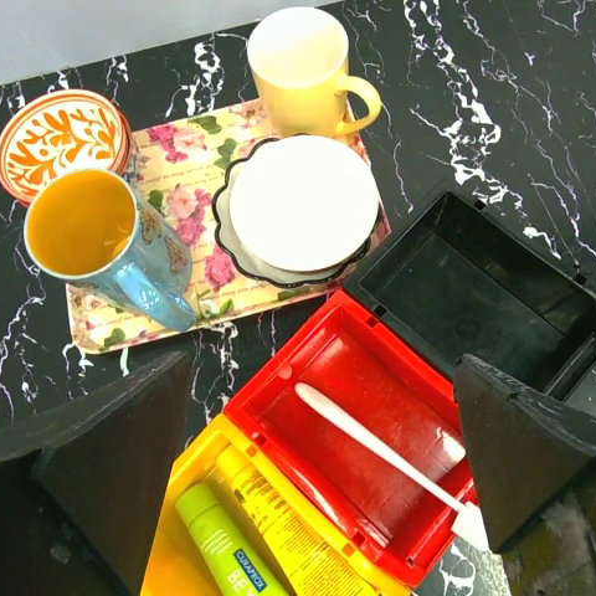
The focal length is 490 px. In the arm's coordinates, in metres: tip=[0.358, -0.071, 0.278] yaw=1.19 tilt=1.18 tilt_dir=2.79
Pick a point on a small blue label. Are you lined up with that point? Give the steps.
Small blue label: at (253, 574)
Where the gripper would land if it went straight down: (344, 423)
Offset right in the image ≈ -0.064 m
Offset up in the image ≈ -0.104 m
Image right, in the arm's axes = (cos(yaw), sin(yaw)) = (cos(1.19), sin(1.19)) = (0.372, 0.928)
Image up, in the arm's axes = (-sin(yaw), cos(yaw)) = (-0.928, 0.372)
Move = offset right * image right + offset up * image up = -0.064 * (0.372, 0.928) + (-0.104) * (-0.928, 0.372) = (0.073, -0.098) m
Goal = tip + move = (0.358, -0.071) + (0.073, -0.098) = (0.431, -0.169) m
Distance to move = sqrt(0.073^2 + (-0.098)^2) = 0.122 m
Lined up (within 0.02 m)? 0.122 >= 0.02, so no
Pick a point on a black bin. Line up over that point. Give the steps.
Black bin: at (452, 282)
Where the gripper would land if it went straight down: (344, 423)
Offset right in the image ≈ 0.094 m
Offset up in the image ≈ 0.122 m
Image right, in the arm's axes = (cos(yaw), sin(yaw)) = (cos(1.19), sin(1.19)) = (0.372, 0.928)
Image up, in the arm's axes = (-sin(yaw), cos(yaw)) = (-0.928, 0.372)
Move = offset right * image right + offset up * image up = 0.094 * (0.372, 0.928) + 0.122 * (-0.928, 0.372) = (-0.078, 0.133) m
Goal = tip + move = (0.358, -0.071) + (-0.078, 0.133) = (0.280, 0.062) m
Distance to move = sqrt((-0.078)^2 + 0.133^2) = 0.154 m
Lined up before the move (within 0.02 m)? 0.154 >= 0.02, so no
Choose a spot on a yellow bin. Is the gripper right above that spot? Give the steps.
Yellow bin: at (176, 571)
Where the gripper would land if it went straight down: (344, 423)
Offset right in the image ≈ -0.124 m
Offset up in the image ≈ -0.107 m
Image right, in the arm's axes = (cos(yaw), sin(yaw)) = (cos(1.19), sin(1.19)) = (0.372, 0.928)
Image up, in the arm's axes = (-sin(yaw), cos(yaw)) = (-0.928, 0.372)
Move = offset right * image right + offset up * image up = -0.124 * (0.372, 0.928) + (-0.107) * (-0.928, 0.372) = (0.053, -0.155) m
Goal = tip + move = (0.358, -0.071) + (0.053, -0.155) = (0.411, -0.226) m
Distance to move = sqrt(0.053^2 + (-0.155)^2) = 0.164 m
Lined up (within 0.02 m)? 0.164 >= 0.02, so no
